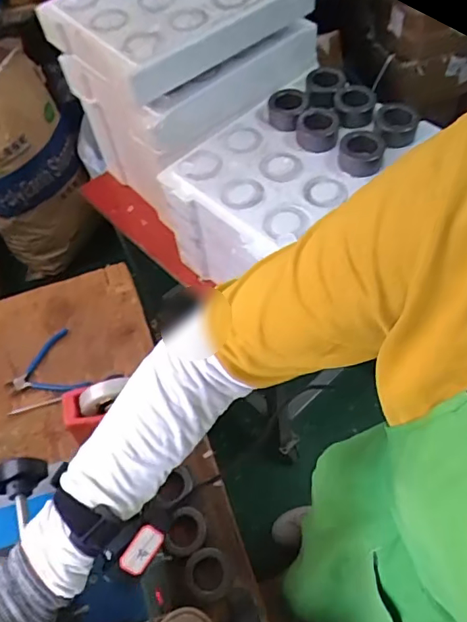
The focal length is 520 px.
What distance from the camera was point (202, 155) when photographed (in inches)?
33.11

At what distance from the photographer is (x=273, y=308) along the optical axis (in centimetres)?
33.6

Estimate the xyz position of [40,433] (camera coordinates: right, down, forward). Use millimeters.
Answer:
(-335, 213, 908)

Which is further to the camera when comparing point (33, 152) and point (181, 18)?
point (33, 152)

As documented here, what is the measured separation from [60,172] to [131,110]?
3.077ft

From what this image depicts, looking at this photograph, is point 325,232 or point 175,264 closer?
point 325,232

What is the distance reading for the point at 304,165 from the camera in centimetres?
82.9

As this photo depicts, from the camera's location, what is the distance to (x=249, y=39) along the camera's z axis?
93.3 cm

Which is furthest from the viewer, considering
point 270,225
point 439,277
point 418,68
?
point 418,68

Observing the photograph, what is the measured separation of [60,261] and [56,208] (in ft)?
0.96

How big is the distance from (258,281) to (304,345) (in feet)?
0.18

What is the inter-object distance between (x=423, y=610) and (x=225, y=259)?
58.8cm

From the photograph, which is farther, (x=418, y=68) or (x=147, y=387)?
(x=418, y=68)

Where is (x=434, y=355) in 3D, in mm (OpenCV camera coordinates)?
(111, 25, 286)

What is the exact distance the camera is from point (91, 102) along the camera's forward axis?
0.98 meters

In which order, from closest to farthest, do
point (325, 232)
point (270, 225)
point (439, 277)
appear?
point (439, 277) → point (325, 232) → point (270, 225)

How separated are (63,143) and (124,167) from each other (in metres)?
0.72

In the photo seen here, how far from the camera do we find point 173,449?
0.42m

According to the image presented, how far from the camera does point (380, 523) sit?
48.9cm

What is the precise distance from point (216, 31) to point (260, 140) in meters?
0.20

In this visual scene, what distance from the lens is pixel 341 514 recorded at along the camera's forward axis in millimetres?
570

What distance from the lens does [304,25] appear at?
3.230 feet

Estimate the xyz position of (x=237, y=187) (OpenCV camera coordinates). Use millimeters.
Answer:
(7, -195, 825)
